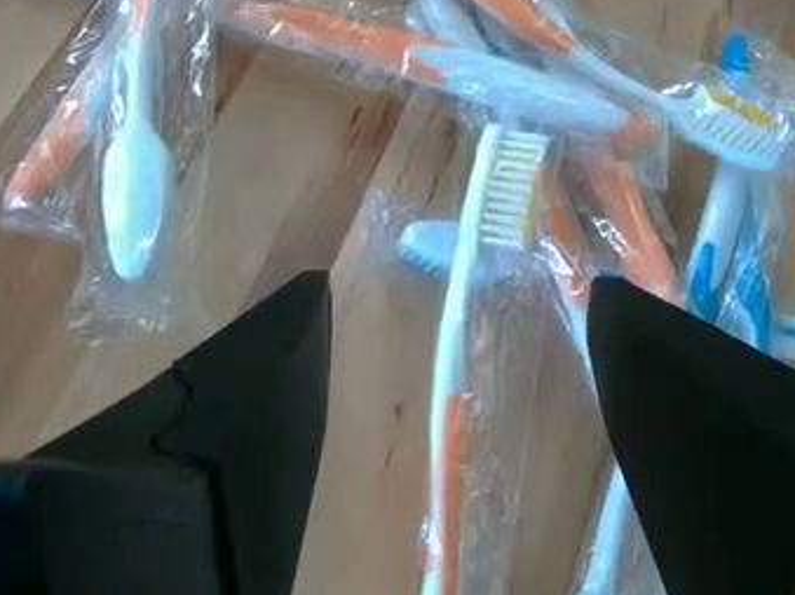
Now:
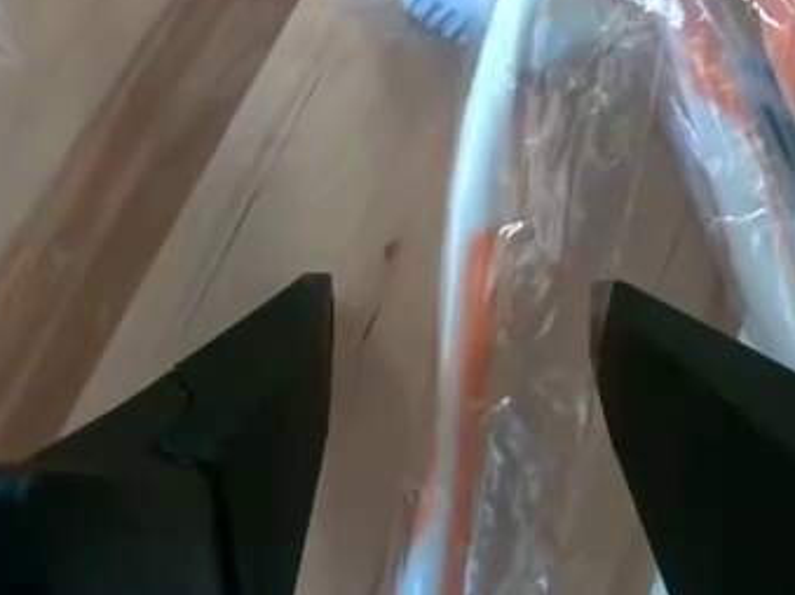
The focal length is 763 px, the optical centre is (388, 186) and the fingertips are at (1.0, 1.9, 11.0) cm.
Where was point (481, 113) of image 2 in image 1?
[449, 324]
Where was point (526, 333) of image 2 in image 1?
[479, 461]
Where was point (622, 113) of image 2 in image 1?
[529, 323]
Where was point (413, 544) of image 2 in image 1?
[425, 582]
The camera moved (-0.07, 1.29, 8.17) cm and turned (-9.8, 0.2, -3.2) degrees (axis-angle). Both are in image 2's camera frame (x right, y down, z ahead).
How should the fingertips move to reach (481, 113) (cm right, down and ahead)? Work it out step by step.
In image 1: (449, 324)
Lens distortion: small
With the camera's turn undone = (449, 324) rotated by (9.8, -0.2, 3.2) degrees = (441, 195)
Disparity in y = 195 - 113 = 82 px
Pixels from centre = 195 - 186 = 9 px
Depth = (focal length * move down - pixels from centre * move ahead) / disparity = (763 * 1.29 - 9 * 8.17) / 82 = (984.27 - 73.53) / 82 = 910.74 / 82 = 11.1 cm
Right of the camera = (x - centre x) * depth / focal length = (481 - 388) * 11.1 / 763 = 1.4 cm
Down from the camera = (y - centre y) * depth / focal length = (113 - 186) * 11.1 / 763 = -1.1 cm
Offset = (right, down, depth) - fingertips = (1.4, -1.1, 11.1) - (1.0, 1.9, 11.0) = (0.4, -3.0, 0.1) cm
Between the fingers? no
